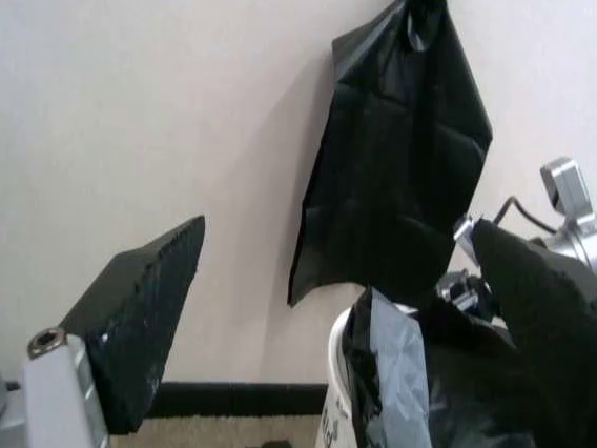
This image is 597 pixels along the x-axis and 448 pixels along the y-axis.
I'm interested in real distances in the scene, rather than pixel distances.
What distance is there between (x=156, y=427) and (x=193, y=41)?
426 millimetres

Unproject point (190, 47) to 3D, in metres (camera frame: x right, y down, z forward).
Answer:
(-0.128, -0.158, 0.413)

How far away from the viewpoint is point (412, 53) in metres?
0.481

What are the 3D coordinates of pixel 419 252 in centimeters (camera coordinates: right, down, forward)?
(20.1, 3.6, 55.2)

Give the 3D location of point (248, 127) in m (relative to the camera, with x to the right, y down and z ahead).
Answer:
(-0.065, -0.096, 0.460)

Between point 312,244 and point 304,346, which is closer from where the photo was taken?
point 312,244

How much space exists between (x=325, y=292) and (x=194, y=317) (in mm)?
212

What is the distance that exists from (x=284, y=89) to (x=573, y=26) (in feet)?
1.712

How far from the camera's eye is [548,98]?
60.2 centimetres

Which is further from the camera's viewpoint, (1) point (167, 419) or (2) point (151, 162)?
(1) point (167, 419)

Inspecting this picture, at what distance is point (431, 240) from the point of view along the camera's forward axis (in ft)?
1.786

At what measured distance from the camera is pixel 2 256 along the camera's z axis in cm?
41.6

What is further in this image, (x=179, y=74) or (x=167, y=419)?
(x=167, y=419)

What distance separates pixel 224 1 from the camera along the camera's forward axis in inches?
16.15

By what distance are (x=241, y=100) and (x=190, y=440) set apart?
0.391m

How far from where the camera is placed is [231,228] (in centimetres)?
49.4

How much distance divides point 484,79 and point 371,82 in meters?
0.228

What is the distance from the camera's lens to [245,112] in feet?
1.487

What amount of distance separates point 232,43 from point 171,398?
0.409 meters

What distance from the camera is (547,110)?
608mm

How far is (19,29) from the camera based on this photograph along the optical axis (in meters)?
0.362
